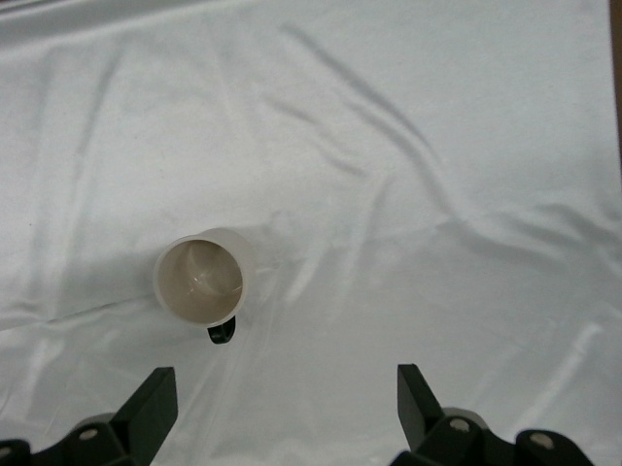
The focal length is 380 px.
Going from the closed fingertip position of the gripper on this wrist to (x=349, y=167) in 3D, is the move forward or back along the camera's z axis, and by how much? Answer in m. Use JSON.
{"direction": "forward", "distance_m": 0.271}

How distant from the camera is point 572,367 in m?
0.466

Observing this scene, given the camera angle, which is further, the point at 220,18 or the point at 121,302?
the point at 121,302

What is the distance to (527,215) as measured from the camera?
438 mm

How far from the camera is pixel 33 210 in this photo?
0.453 m

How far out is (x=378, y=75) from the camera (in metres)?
0.419

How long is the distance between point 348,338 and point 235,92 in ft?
1.055

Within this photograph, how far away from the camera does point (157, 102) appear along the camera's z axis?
1.407 ft

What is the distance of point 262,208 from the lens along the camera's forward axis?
0.445 meters

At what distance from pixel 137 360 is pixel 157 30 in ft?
1.307

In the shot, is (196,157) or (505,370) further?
(505,370)

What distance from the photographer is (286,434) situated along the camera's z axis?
0.488m

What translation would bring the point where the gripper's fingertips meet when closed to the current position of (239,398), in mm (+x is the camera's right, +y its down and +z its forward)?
(-84, 152, 319)

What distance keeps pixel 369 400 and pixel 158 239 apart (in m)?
0.332

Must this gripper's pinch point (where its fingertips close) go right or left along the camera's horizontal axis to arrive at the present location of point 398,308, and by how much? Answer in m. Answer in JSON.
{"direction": "right", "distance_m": 0.116}

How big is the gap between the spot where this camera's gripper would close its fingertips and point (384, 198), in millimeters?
309

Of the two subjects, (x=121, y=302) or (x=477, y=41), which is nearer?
(x=477, y=41)

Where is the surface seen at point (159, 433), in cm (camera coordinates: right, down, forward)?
(-5.4, 7.1, 13.2)

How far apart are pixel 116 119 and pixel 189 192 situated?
0.118m

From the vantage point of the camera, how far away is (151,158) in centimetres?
43.9

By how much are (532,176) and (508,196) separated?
3.4cm

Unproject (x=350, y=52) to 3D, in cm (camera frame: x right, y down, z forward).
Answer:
(4.1, -20.2, 41.7)

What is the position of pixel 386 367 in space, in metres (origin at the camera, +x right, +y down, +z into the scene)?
(0.092, 0.167, 0.472)

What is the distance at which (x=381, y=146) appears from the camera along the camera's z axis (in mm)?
431

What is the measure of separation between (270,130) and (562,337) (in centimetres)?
43.4
